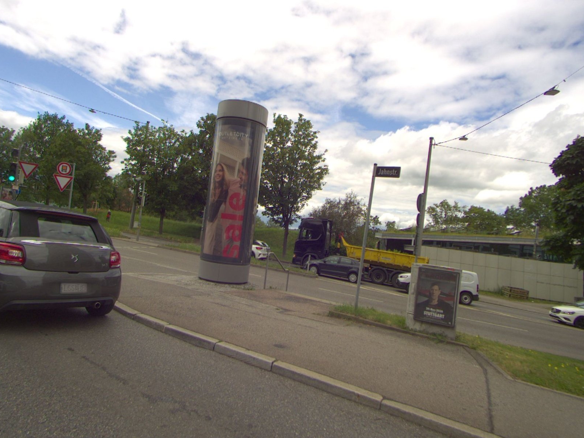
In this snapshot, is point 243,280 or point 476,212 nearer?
point 243,280

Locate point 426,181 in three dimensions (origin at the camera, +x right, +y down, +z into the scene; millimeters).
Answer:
(10279, -2783, 28269)

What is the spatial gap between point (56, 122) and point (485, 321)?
5848 centimetres

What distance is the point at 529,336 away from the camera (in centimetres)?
1475

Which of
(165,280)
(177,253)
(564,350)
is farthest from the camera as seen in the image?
(177,253)

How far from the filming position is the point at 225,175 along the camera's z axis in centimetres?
966

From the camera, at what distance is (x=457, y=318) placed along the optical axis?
6.00 meters

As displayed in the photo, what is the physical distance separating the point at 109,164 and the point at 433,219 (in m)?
57.5

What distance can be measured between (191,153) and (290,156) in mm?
12581

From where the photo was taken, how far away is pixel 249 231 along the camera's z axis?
9903 mm

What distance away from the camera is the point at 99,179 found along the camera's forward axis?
37864mm

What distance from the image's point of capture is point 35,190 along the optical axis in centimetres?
4767

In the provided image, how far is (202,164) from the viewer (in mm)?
35095

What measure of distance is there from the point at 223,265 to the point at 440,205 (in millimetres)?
66053

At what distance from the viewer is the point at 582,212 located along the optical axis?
9346 mm

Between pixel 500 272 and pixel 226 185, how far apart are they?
98.9 ft

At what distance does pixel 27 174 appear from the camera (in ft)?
52.8

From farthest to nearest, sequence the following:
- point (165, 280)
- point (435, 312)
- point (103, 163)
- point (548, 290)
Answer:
point (103, 163)
point (548, 290)
point (165, 280)
point (435, 312)

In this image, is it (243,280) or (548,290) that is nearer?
(243,280)

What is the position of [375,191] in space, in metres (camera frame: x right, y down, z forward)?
(1.61, -0.52, 7.14)

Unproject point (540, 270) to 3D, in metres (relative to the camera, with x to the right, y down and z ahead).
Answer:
(20.98, 4.22, 31.48)

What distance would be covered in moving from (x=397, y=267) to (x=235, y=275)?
17.7 meters

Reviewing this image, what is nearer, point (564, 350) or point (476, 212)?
point (564, 350)
